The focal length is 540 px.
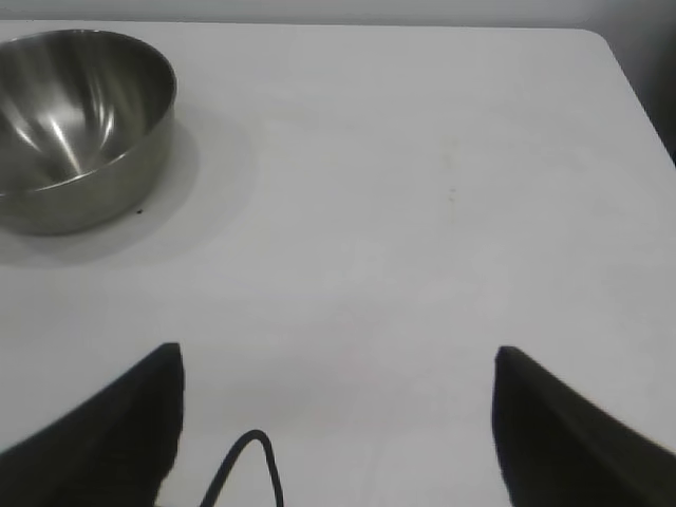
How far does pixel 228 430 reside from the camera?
1.126 feet

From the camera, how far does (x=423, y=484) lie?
0.32 meters

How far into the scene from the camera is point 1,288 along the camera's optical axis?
1.357 feet

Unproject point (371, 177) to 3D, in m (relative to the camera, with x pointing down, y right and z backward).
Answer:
(-0.059, 0.027, -0.498)

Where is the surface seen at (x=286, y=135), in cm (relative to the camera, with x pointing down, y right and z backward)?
(-10.5, -5.4, -53.7)

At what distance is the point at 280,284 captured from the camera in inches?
16.44

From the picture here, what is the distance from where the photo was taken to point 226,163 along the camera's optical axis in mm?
510

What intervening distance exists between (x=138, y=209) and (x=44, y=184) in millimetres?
90

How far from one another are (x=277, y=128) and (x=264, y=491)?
34.5 cm

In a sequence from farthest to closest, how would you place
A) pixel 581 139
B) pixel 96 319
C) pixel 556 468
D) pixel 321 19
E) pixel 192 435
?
pixel 321 19 → pixel 581 139 → pixel 96 319 → pixel 192 435 → pixel 556 468

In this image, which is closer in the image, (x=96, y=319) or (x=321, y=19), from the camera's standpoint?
(x=96, y=319)

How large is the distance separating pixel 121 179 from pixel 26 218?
69mm

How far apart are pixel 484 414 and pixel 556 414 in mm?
277

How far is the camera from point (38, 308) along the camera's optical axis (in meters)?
0.40

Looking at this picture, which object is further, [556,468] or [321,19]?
[321,19]

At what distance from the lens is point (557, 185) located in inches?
19.36

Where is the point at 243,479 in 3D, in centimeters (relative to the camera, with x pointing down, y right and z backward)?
(14.1, -5.8, -32.4)

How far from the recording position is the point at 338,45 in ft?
2.12

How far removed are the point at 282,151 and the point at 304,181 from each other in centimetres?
4.7

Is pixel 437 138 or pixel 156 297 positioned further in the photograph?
pixel 437 138

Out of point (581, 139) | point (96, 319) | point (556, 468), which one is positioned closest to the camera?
point (556, 468)

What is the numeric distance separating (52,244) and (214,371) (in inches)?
7.32

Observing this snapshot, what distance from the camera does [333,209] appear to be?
1.543 ft
